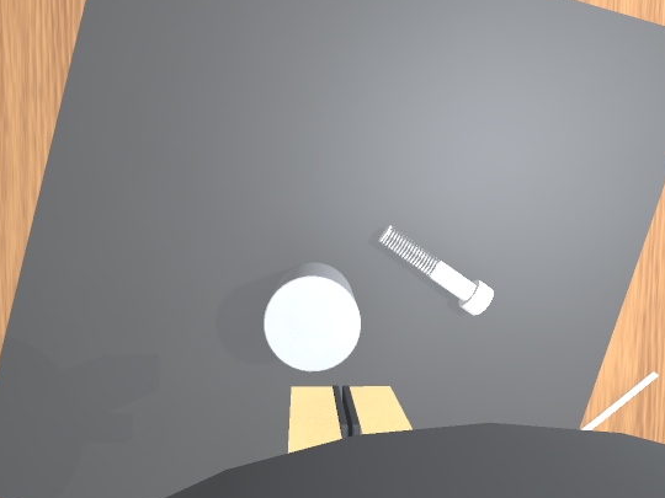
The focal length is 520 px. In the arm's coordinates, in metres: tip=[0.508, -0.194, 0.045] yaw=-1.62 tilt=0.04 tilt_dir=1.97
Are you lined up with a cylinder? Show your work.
Cylinder: pixel (312, 319)
Going straight down, the gripper lands at: (331, 317)
Error right in the picture ≈ -0.009 m
Error up in the picture ≈ 0.000 m
Picture right, in the arm's axes = (cos(yaw), sin(yaw)) = (cos(-1.62), sin(-1.62)) = (-0.049, -0.999)
Picture up, in the arm's axes = (-sin(yaw), cos(yaw)) = (0.999, -0.049)
Move = error right · picture right + error up · picture up = -0.009 · (-0.049, -0.999) + 0.000 · (0.999, -0.049) = (0.000, 0.009) m
New position = tip + move = (0.508, -0.194) + (0.000, 0.009) = (0.508, -0.185) m
Distance to move = √(0.000² + 0.009²) = 0.009 m
Lined up (within 0.02 m)? 0.009 < 0.02, so yes
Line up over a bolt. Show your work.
Bolt: pixel (440, 272)
Going straight down, the gripper lands at: (331, 317)
Error right in the picture ≈ 0.062 m
Error up in the picture ≈ 0.017 m
Picture right, in the arm's axes = (cos(yaw), sin(yaw)) = (cos(-1.62), sin(-1.62)) = (-0.049, -0.999)
Picture up, in the arm's axes = (-sin(yaw), cos(yaw)) = (0.999, -0.049)
Move = error right · picture right + error up · picture up = 0.062 · (-0.049, -0.999) + 0.017 · (0.999, -0.049) = (0.014, -0.063) m
New position = tip + move = (0.508, -0.194) + (0.014, -0.063) = (0.522, -0.257) m
Distance to move = √(0.014² + (-0.063)²) = 0.065 m
Lined up before the move (within 0.02 m)? 0.065 ≥ 0.02, so no
